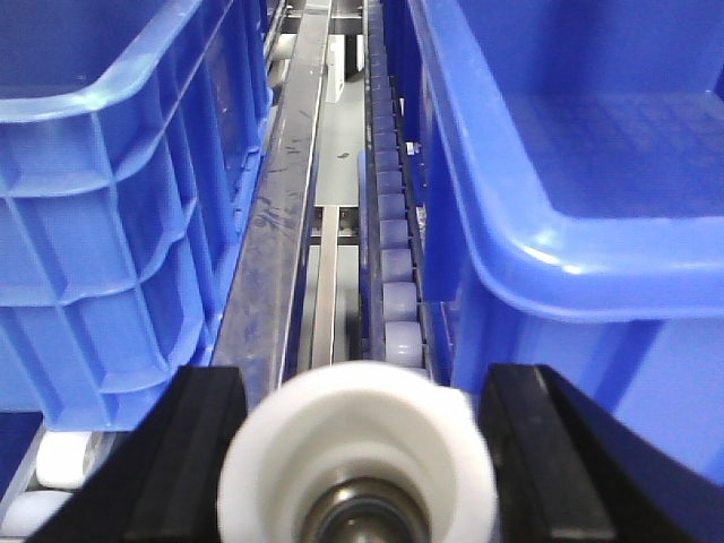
Taking the spot at pixel (493, 224) as the closer one, how much farther is the spot at pixel (631, 175) in millimeters?
314 mm
Where in the image do you see a roller lane, and how far from the camera (in millimeters)?
(396, 260), 390 mm
Tell me how far into the scene the smooth-walled blue crate at (566, 226) sits, measured from the camera. Answer in millimeters.
134 mm
the depth at the ribbed blue crate at (113, 226) in millimeters?
210 mm
